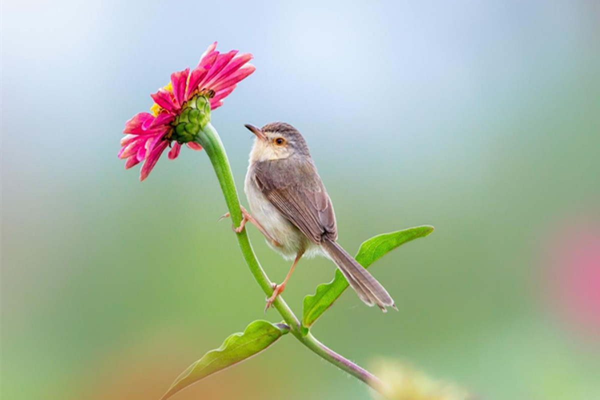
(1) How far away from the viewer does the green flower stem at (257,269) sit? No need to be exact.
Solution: 397 millimetres
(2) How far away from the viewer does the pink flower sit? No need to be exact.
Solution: 419 millimetres
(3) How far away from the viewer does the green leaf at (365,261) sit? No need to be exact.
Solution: 436 millimetres
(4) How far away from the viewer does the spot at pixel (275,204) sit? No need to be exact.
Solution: 567 millimetres
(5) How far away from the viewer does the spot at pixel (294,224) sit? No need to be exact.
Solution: 552 millimetres
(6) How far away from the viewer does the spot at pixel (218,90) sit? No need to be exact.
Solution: 430 millimetres
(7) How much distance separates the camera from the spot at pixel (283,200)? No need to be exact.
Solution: 570 millimetres
